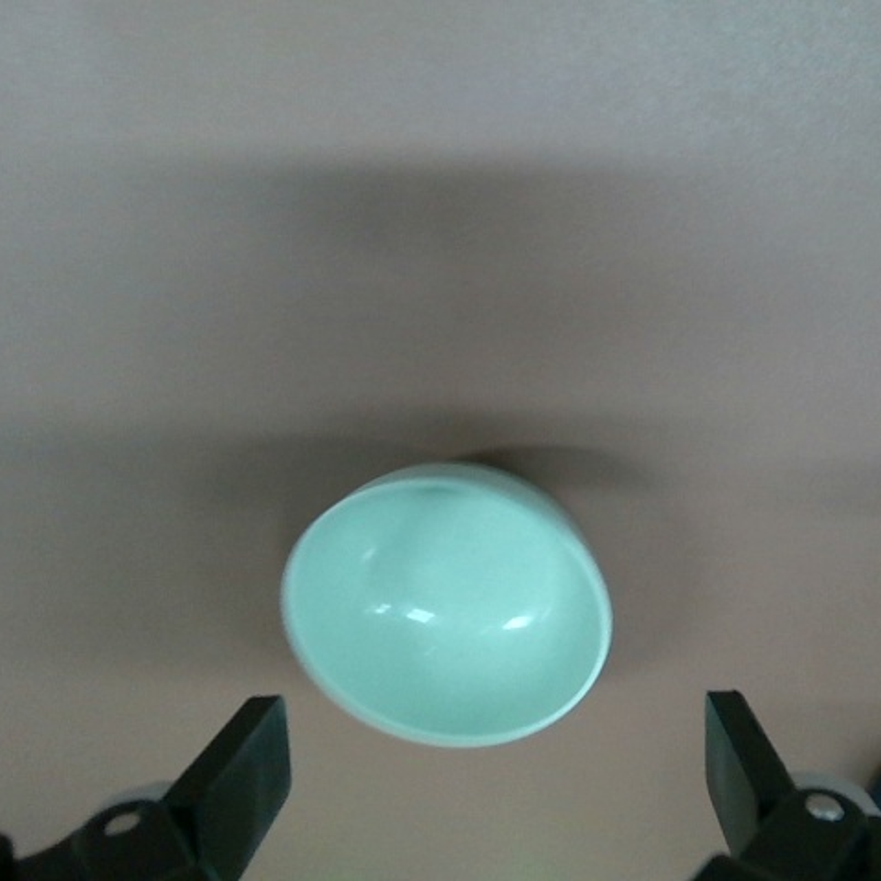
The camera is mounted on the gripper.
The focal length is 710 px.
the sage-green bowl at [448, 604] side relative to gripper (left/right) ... Left.
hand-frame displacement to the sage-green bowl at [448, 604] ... 3.4 cm to the left, 3.8 cm down and 17.5 cm forward.
